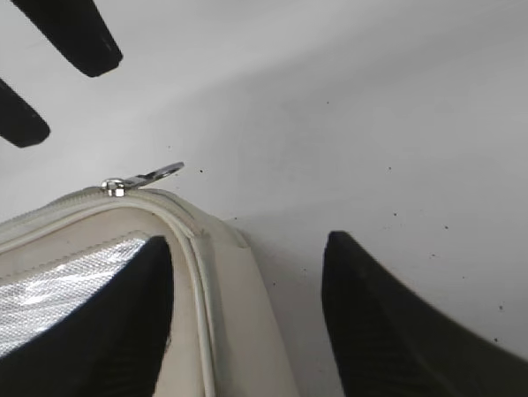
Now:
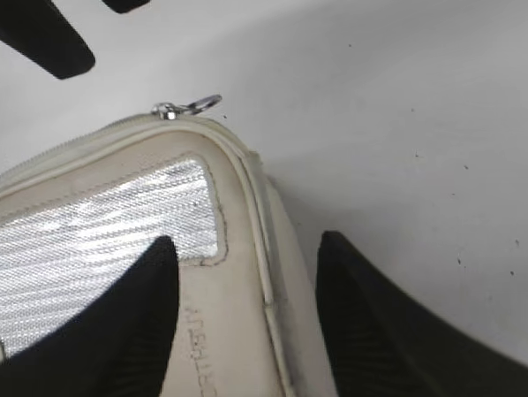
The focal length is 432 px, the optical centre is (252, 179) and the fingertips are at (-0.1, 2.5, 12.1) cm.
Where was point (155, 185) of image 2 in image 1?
[102, 264]
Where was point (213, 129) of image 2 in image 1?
[162, 207]
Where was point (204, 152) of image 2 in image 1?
[152, 231]
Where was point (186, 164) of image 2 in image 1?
[133, 243]
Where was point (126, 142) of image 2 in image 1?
[72, 219]
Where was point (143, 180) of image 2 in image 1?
[89, 259]
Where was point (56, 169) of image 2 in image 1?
out of view
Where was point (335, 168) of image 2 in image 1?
[311, 226]
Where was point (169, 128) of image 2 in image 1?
[117, 205]
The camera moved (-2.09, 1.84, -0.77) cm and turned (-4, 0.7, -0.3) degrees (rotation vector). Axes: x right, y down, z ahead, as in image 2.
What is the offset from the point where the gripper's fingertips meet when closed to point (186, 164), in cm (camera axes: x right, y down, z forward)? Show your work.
Same point in image 1: (133, 243)
Lens distortion: small
With the camera's turn undone = (133, 243) rotated by (4, -0.7, 0.3) degrees = (128, 212)
Parallax in x = 128 − 186 = -58 px
Pixels from centre = 128 − 252 = -124 px
Depth = (focal length × move right − pixels from centre × move ahead) ÷ parallax = (432 × (-2.09) − (-124) × (-0.77)) ÷ (-58) = (-902.88 − 95.48) ÷ (-58) = -998.36 ÷ (-58) = 17.2 cm
Right of the camera = (x − centre x) × depth ÷ focal length = (186 − 252) × 17.2 ÷ 432 = -2.6 cm
Down from the camera = (y − centre y) × depth ÷ focal length = (164 − 179) × 17.2 ÷ 432 = -0.6 cm
From the fingertips = (right, down, depth) − fingertips = (-2.6, -0.6, 17.2) − (-0.1, 2.5, 12.1) = (-2.5, -3.1, 5.1) cm
Between the fingers? no
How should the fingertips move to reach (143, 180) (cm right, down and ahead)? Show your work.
Same point in image 1: (89, 259)
Lens distortion: small
With the camera's turn undone = (89, 259) rotated by (4, -0.7, 0.3) degrees = (84, 228)
Parallax in x = 84 − 143 = -59 px
Pixels from centre = 84 − 252 = -168 px
Depth = (focal length × move right − pixels from centre × move ahead) ÷ parallax = (432 × (-2.09) − (-168) × (-0.77)) ÷ (-59) = (-902.88 − 129.36) ÷ (-59) = -1032.24 ÷ (-59) = 17.5 cm
Right of the camera = (x − centre x) × depth ÷ focal length = (143 − 252) × 17.5 ÷ 432 = -4.4 cm
Down from the camera = (y − centre y) × depth ÷ focal length = (180 − 179) × 17.5 ÷ 432 = 0.0 cm
From the fingertips = (right, down, depth) − fingertips = (-4.4, 0.0, 17.5) − (-0.1, 2.5, 12.1) = (-4.3, -2.5, 5.4) cm
Between the fingers? no
